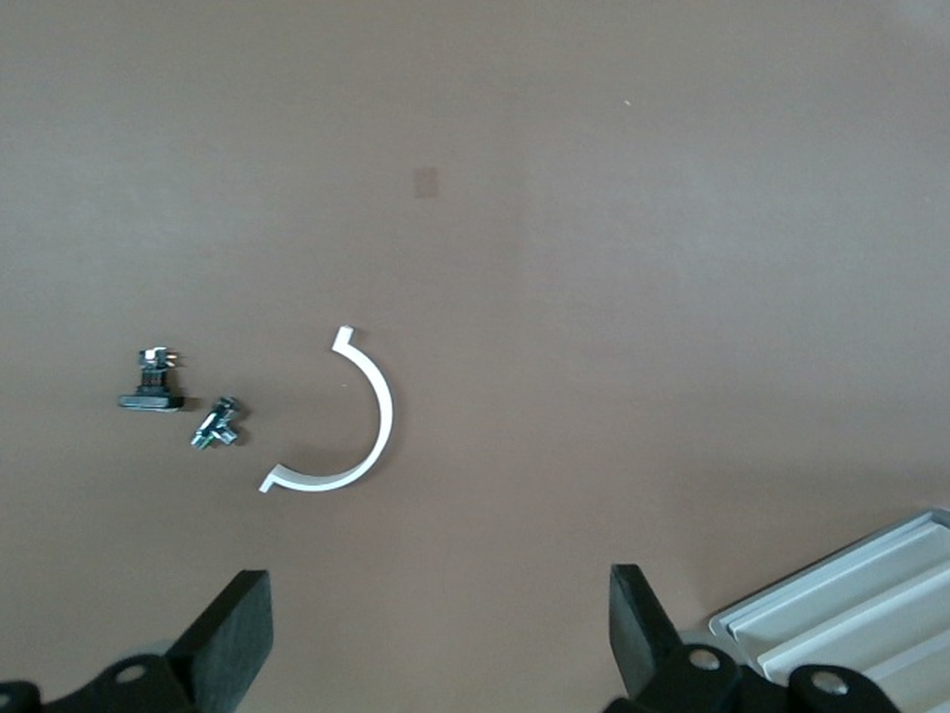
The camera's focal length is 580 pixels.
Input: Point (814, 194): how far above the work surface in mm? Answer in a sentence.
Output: Point (814, 194) is 0 millimetres above the work surface.
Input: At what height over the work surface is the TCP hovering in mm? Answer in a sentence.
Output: The tool tip's height over the work surface is 440 millimetres.
